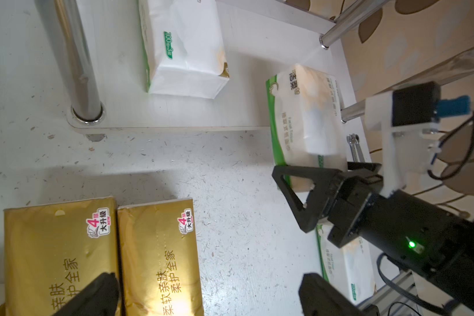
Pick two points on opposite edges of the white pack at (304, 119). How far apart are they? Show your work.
Physical size ≈ 8.4 cm
Endpoints: (270, 122), (340, 116)
Size in the image = √((340 − 270)² + (122 − 116)²) = 70 px
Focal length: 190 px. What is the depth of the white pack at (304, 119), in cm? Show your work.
Depth = focal length × physical size ÷ size in the image = 190 × 8.4 ÷ 70 = 22.8 cm
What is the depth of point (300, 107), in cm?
20.8
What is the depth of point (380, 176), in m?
0.196
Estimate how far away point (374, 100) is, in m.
0.187
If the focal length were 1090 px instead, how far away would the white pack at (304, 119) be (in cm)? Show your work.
Depth = focal length × physical size ÷ size in the image = 1090 × 8.4 ÷ 70 = 130.8 cm
